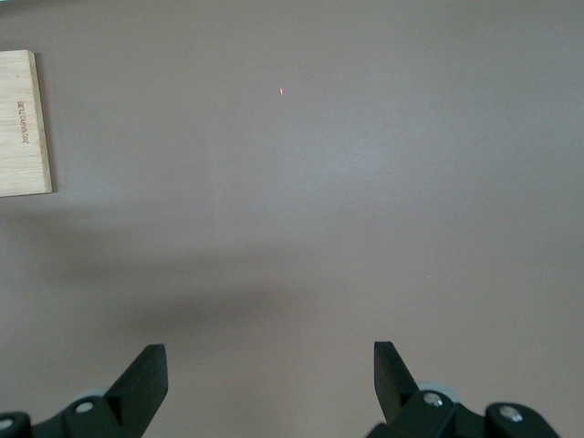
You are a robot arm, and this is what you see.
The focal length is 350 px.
The z-distance from the camera to the point at (369, 269) is 62 centimetres.
The z-distance from the camera to the point at (384, 262) is 61 centimetres.
The z-distance from the camera to the point at (464, 161) is 60 centimetres.
The z-distance from the camera to the point at (42, 137) is 60 centimetres.
The z-distance from the camera to the point at (558, 217) is 61 centimetres.
The z-distance from the camera to the point at (461, 100) is 60 centimetres.
The point at (87, 182) is at a depth of 61 centimetres.
